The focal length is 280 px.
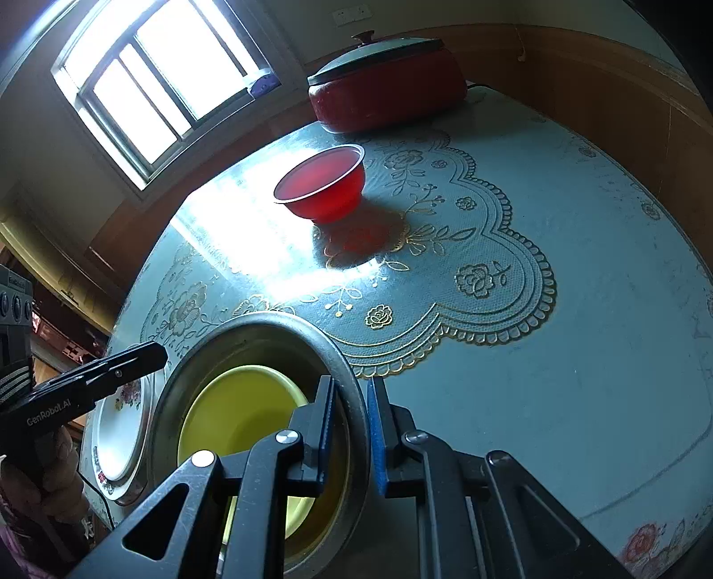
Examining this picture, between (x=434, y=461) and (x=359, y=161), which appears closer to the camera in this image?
(x=434, y=461)

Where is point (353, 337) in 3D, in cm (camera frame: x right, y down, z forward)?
(0.2, 2.1, 20.8)

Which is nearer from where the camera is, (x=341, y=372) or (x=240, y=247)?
(x=341, y=372)

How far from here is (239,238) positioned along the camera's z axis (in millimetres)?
384

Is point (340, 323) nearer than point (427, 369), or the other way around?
point (427, 369)

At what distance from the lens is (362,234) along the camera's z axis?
10.65 inches

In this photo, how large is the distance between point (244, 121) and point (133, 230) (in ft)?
4.167

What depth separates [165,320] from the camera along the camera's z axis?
14.12 inches

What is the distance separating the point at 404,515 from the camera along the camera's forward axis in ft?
0.409

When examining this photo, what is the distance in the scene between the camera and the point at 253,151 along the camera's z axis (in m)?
1.249

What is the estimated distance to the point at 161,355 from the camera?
0.502ft

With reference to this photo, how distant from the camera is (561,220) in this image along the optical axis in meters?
0.183

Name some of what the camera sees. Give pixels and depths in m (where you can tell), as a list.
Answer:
- yellow bowl [240,409]: 0.169 m
- window [164,75]
- metal bowl [267,324]: 0.166 m

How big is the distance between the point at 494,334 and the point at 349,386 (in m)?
0.108

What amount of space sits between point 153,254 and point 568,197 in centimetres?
87.9

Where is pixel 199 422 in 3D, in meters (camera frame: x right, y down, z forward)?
(-0.109, 0.081, 0.164)

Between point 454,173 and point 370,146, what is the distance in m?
0.189

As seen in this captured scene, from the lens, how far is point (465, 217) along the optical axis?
0.752ft
